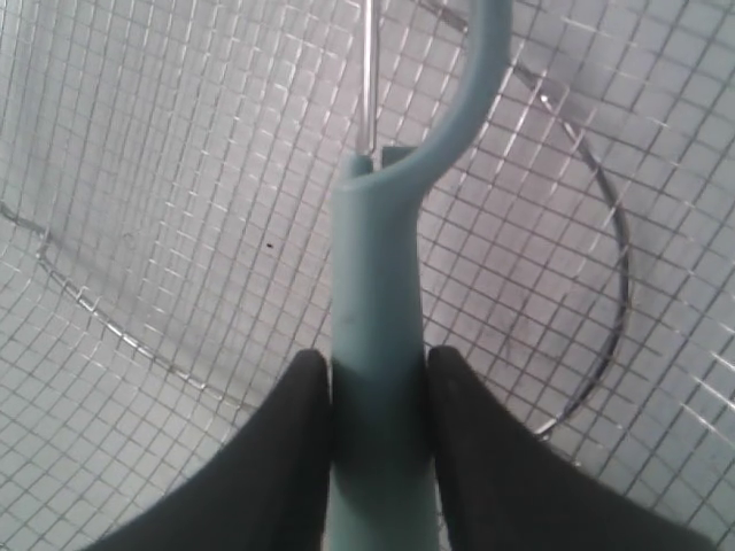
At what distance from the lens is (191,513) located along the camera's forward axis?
0.218ft

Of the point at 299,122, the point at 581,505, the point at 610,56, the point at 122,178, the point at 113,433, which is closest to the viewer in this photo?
the point at 581,505

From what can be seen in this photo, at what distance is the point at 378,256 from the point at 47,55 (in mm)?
130

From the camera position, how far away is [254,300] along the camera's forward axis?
157mm

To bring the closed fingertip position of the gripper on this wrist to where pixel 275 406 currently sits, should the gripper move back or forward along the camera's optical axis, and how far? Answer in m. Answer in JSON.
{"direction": "back", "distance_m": 0.026}

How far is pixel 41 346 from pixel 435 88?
153 millimetres

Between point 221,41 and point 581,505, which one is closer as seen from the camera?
point 581,505

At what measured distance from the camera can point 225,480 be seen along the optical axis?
7.4cm

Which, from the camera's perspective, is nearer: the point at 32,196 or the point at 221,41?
the point at 221,41

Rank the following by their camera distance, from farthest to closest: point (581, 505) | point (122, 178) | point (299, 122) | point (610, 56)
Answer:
1. point (122, 178)
2. point (299, 122)
3. point (610, 56)
4. point (581, 505)

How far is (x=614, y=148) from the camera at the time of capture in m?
0.122

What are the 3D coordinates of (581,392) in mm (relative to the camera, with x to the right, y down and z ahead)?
(50, 33, 134)

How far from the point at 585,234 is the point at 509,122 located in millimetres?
30

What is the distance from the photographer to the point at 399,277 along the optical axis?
105 mm

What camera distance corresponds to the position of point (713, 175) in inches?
4.66

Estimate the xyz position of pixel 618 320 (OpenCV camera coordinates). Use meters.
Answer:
(0.056, 0.016, 0.128)

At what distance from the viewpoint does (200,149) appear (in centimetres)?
15.5

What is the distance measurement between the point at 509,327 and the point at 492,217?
1.05 inches

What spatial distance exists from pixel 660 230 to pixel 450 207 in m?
0.045

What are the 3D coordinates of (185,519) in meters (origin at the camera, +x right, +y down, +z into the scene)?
(-0.021, 0.031, 0.065)

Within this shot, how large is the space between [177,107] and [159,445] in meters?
0.104

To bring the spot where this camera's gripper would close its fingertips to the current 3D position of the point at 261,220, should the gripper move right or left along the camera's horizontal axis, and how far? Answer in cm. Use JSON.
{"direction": "left", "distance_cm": 2.8}

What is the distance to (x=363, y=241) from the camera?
0.105 meters

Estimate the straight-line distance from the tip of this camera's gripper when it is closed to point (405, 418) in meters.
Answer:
0.020

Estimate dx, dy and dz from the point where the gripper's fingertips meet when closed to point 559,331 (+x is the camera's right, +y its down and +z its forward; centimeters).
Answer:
(4.5, -1.3, 1.2)

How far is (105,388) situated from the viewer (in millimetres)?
183

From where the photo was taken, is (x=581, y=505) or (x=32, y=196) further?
(x=32, y=196)
